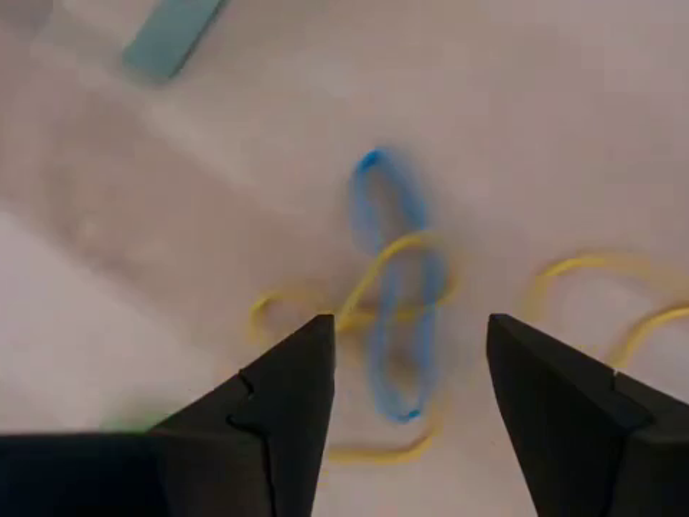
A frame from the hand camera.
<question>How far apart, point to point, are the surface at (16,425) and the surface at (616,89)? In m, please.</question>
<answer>0.219m</answer>
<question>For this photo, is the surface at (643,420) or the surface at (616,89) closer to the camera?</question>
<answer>The surface at (643,420)</answer>
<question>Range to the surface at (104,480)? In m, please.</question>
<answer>0.034m</answer>
